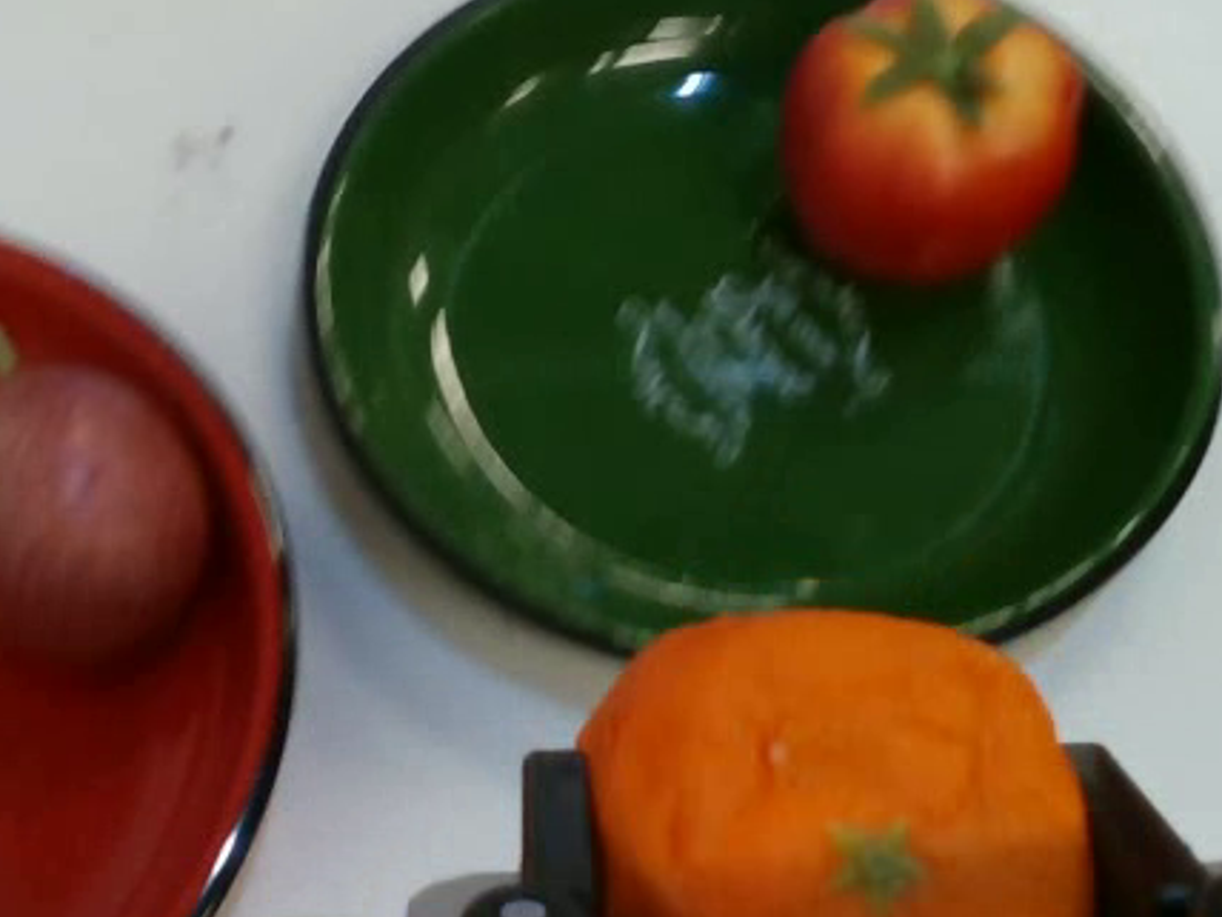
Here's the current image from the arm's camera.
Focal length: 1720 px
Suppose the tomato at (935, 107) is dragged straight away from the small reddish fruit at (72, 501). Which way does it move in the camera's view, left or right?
Right
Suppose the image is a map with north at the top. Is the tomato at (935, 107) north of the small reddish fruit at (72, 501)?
Yes
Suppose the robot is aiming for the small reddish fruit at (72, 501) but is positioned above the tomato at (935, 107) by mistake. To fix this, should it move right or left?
Left
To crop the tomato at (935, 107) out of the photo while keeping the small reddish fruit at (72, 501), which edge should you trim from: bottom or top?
Top
